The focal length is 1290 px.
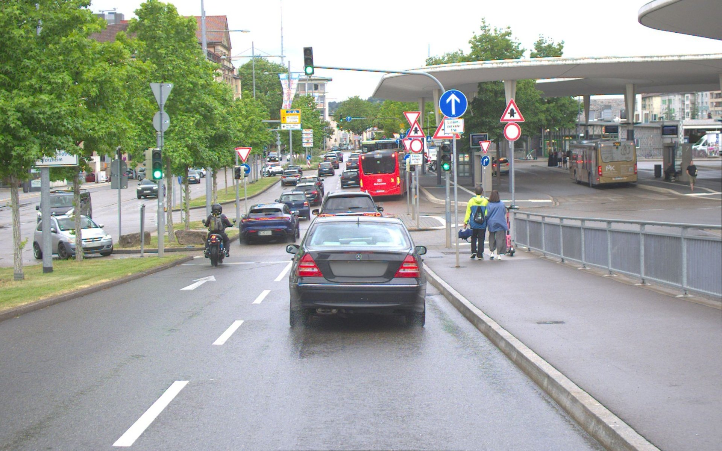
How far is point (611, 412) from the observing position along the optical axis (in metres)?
8.73

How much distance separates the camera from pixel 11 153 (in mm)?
25020

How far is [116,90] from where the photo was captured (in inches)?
1276

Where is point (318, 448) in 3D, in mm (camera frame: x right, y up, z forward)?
(-253, -1429, 8143)

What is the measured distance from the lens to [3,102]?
993 inches

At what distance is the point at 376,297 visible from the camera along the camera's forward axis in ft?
48.8

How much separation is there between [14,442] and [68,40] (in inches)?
728

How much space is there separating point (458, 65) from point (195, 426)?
71.7m

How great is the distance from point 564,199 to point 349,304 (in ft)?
196

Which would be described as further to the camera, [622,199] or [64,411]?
[622,199]

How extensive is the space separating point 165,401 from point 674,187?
71.0 meters

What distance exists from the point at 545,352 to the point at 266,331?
4524 millimetres

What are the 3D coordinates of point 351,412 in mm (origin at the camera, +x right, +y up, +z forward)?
(-52, -1419, 9624)

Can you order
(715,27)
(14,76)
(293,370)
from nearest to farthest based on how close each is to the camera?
(293,370) < (14,76) < (715,27)

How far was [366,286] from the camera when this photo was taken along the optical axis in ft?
48.7

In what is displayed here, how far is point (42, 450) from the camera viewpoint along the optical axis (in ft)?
26.3

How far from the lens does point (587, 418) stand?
885 cm

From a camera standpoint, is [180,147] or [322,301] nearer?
[322,301]

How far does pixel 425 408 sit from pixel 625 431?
6.89ft

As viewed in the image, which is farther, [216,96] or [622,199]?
[622,199]

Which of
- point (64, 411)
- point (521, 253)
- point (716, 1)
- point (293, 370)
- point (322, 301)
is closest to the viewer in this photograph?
point (64, 411)

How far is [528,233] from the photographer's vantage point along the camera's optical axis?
3499cm

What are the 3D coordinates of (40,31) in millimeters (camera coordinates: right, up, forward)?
(-6501, 3853, 26305)
